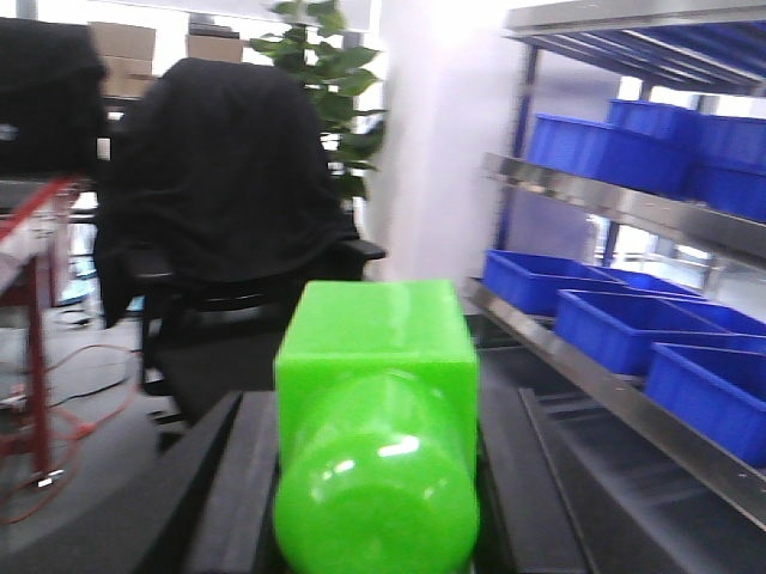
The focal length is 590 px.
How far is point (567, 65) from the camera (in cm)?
236.2
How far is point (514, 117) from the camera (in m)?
2.341
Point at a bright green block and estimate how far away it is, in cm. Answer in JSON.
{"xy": [377, 359], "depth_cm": 8.7}
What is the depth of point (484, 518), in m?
0.082
